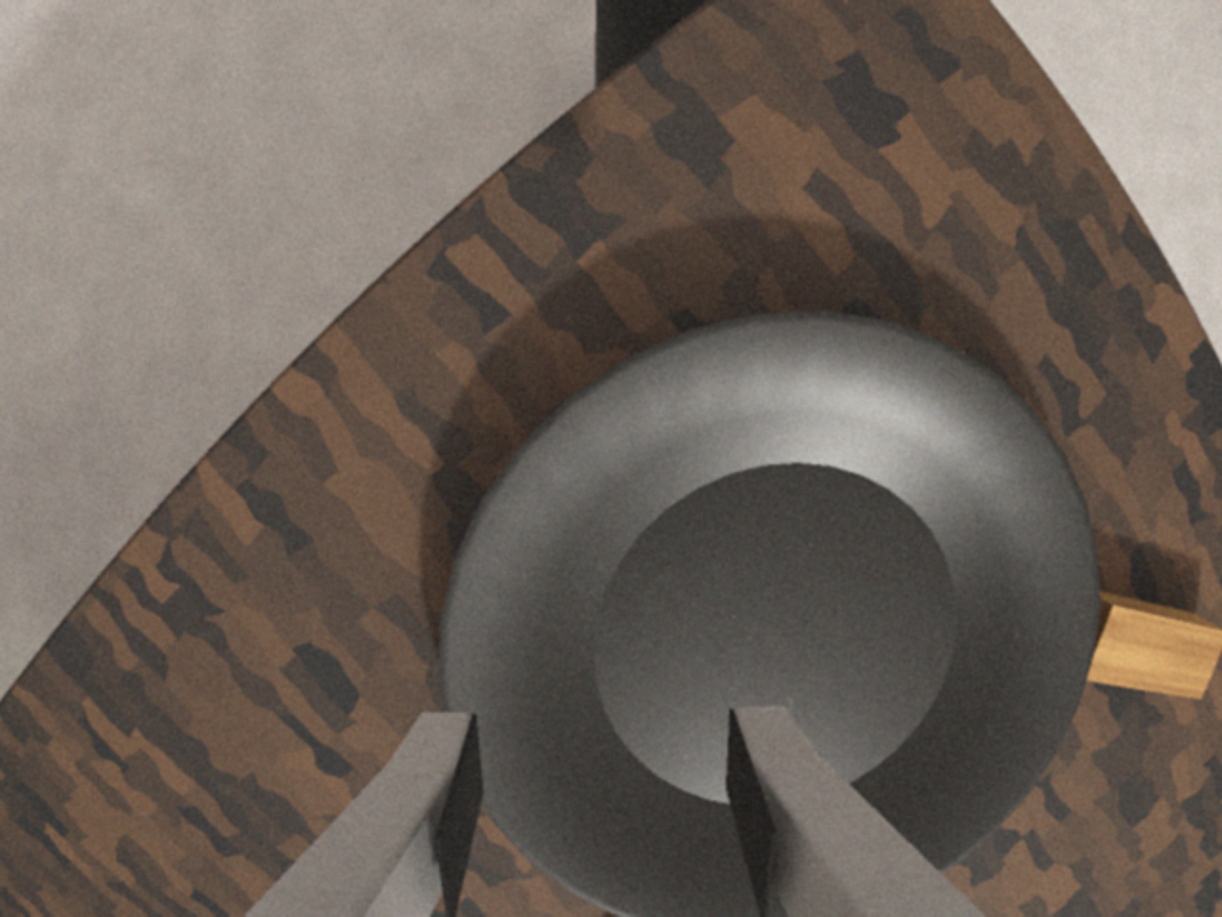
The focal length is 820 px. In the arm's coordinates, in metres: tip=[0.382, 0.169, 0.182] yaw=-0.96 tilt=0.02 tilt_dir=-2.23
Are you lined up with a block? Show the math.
Block: pixel (1154, 646)
Going straight down, the gripper lands at: (598, 573)
Error right in the picture: about 0.196 m
Error up in the picture: about -0.034 m
Picture right, in the arm's axes = (cos(yaw), sin(yaw)) = (cos(-0.96), sin(-0.96)) = (0.574, -0.819)
Picture up, in the arm's axes = (-sin(yaw), cos(yaw)) = (0.819, 0.574)
Move = error right * picture right + error up * picture up = 0.196 * (0.574, -0.819) + (-0.034) * (0.819, 0.574) = (0.085, -0.180) m
New position = tip + move = (0.382, 0.169) + (0.085, -0.180) = (0.467, -0.011) m
Length of the move = sqrt(0.085^2 + (-0.180)^2) = 0.199 m
Lined up (within 0.02 m)? 0.199 >= 0.02, so no
